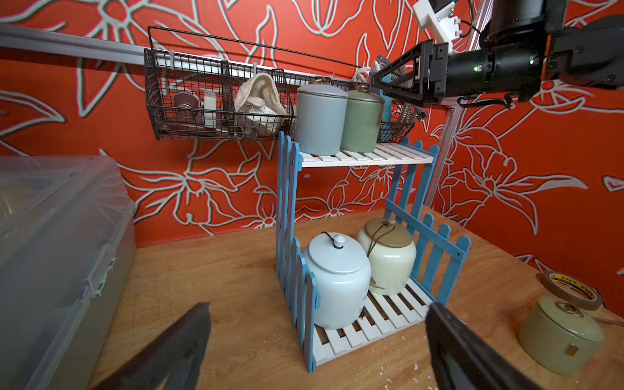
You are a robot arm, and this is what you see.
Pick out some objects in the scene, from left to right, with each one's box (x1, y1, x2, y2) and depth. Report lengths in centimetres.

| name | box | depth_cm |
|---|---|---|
| black wire basket | [144, 26, 414, 142] | 38.4 |
| brown cup | [174, 91, 199, 123] | 38.0 |
| beige cloth | [234, 73, 287, 115] | 41.5 |
| blue wooden shelf rack | [275, 132, 471, 372] | 33.6 |
| blue-gray canister | [295, 80, 348, 155] | 30.3 |
| white ceramic jar | [304, 232, 371, 329] | 33.2 |
| green canister | [341, 85, 385, 153] | 34.4 |
| white ceramic jar | [356, 218, 417, 295] | 42.1 |
| green canister | [518, 296, 605, 376] | 35.3 |

